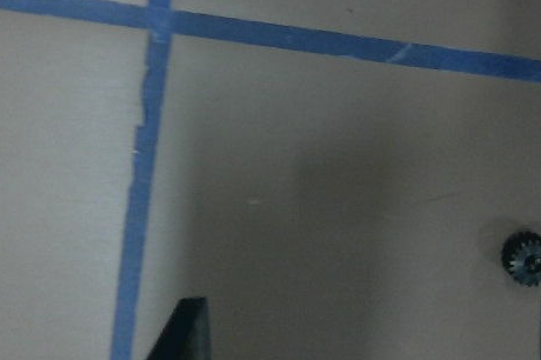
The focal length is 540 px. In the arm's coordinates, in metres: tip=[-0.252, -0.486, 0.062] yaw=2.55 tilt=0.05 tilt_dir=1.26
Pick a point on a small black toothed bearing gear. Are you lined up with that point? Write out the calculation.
Small black toothed bearing gear: at (528, 257)
Spot straight below the gripper: (356, 222)
Offset right in the picture ≈ 0.074 m
Offset up in the picture ≈ -0.017 m
Picture right, in the arm's axes = (cos(yaw), sin(yaw)) = (cos(2.55), sin(2.55)) = (-0.830, 0.558)
Picture up, in the arm's axes = (-sin(yaw), cos(yaw)) = (-0.558, -0.830)
Move = offset right × picture right + offset up × picture up = 0.074 × (-0.830, 0.558) + (-0.017) × (-0.558, -0.830) = (-0.052, 0.055) m
New position = tip + move = (-0.252, -0.486) + (-0.052, 0.055) = (-0.304, -0.431) m
Length of the move = √((-0.052)² + 0.055²) = 0.076 m
Lined up (within 0.02 m)? 0.076 ≥ 0.02, so no
